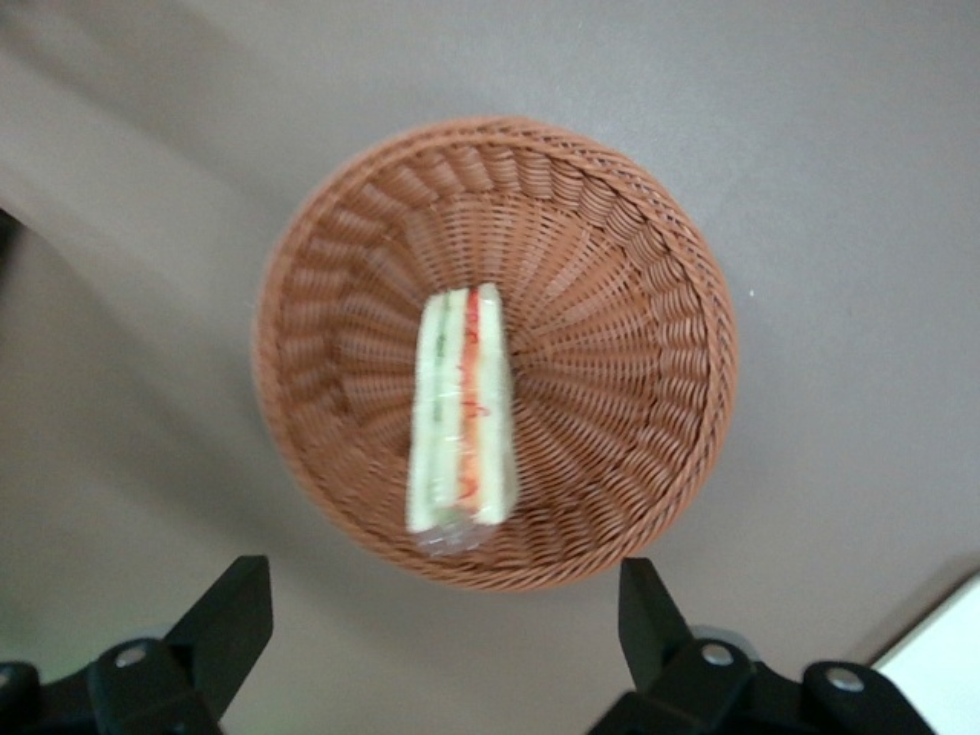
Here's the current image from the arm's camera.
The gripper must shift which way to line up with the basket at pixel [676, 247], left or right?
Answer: right
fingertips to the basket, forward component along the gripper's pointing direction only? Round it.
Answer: 7 inches
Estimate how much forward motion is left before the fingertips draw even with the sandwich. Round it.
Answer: 7 inches
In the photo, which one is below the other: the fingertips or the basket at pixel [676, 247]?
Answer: the fingertips
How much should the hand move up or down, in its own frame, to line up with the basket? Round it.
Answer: up 4 inches
